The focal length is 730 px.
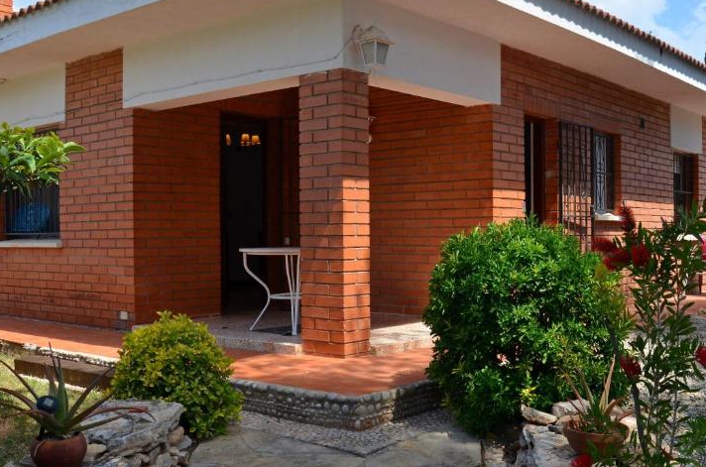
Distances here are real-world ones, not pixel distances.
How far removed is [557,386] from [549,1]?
13.2 feet

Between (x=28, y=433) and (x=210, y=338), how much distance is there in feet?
3.81

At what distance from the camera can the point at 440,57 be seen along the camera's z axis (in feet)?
22.6

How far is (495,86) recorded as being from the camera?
752 cm

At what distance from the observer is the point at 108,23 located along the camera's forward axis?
703cm

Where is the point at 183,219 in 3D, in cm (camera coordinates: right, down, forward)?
(-183, -15, 807)

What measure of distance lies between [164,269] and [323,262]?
2.56 meters

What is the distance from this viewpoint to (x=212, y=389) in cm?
457

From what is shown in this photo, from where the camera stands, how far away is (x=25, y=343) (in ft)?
23.3

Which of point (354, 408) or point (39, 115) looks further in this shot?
point (39, 115)

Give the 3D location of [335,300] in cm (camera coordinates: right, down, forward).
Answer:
(-14, 55, 594)

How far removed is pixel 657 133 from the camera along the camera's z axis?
36.3ft

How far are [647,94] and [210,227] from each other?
21.8 ft

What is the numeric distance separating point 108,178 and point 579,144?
5.58 m

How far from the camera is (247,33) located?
21.9ft

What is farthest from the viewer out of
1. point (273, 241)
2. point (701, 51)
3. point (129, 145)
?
point (701, 51)

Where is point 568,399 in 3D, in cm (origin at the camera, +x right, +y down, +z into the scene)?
(131, 100, 438)

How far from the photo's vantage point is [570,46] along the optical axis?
7.81 m

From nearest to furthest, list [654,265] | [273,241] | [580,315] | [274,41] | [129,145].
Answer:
[654,265] → [580,315] → [274,41] → [129,145] → [273,241]

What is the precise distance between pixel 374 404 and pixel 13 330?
16.6 feet

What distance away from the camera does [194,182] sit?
8172 millimetres

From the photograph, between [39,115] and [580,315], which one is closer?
[580,315]

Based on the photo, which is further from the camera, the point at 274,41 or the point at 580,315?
the point at 274,41
